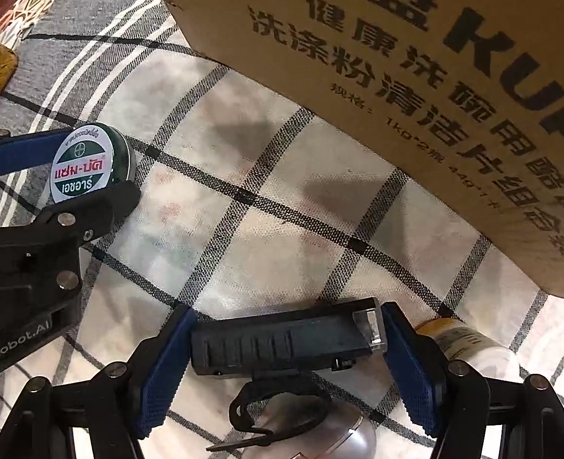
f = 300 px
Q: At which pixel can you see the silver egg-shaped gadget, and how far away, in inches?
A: 311,456, 4 inches
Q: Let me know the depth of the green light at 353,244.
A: This photo doesn't show any green light.
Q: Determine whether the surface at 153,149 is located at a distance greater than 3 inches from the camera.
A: yes
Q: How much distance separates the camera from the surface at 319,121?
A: Maybe 5 inches.
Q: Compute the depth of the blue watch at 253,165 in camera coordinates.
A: I don't see a blue watch.
